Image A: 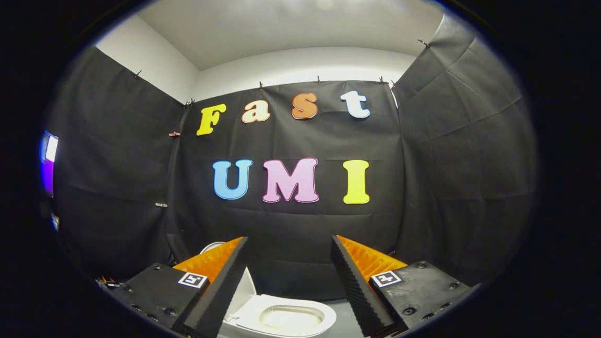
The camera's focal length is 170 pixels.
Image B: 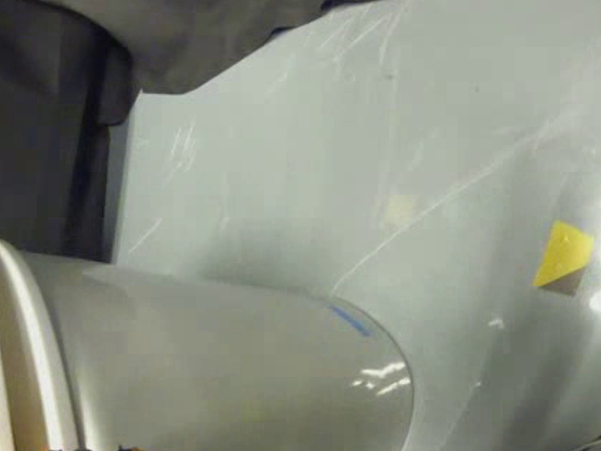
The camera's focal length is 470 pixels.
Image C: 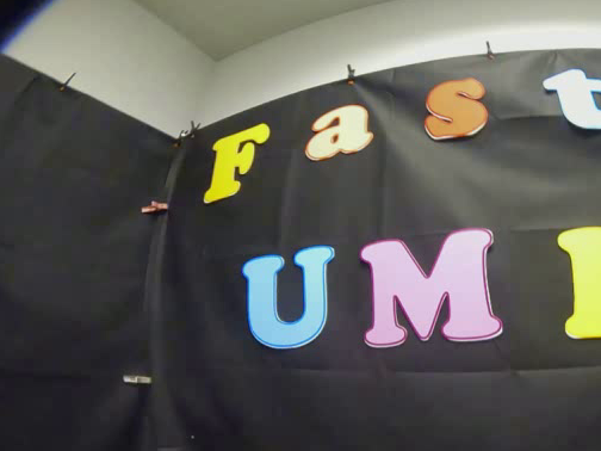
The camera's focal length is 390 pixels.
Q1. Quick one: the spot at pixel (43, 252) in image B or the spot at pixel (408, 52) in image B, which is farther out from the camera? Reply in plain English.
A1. Of the spot at pixel (408, 52) in image B and the spot at pixel (43, 252) in image B, the one farther from the camera is the spot at pixel (43, 252) in image B.

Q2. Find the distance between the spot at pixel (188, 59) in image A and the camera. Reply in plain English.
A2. The spot at pixel (188, 59) in image A appears at a camera distance of 171.4 centimeters.

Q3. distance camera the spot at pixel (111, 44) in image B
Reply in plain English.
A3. The range from the camera to the spot at pixel (111, 44) in image B is 75.6 centimeters.

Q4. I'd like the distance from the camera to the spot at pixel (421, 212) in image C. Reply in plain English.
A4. The spot at pixel (421, 212) in image C lies at roughly 97.5 centimeters from the camera.

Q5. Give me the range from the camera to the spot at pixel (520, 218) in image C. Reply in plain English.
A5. As far as I can tell, the spot at pixel (520, 218) in image C is 83.1 centimeters from the camera.

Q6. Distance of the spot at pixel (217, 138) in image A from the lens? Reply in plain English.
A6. The spot at pixel (217, 138) in image A sits 119.0 centimeters from the camera.

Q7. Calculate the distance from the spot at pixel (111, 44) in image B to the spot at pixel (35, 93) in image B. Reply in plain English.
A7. The direct distance between the spot at pixel (111, 44) in image B and the spot at pixel (35, 93) in image B works out to 20.7 centimeters.

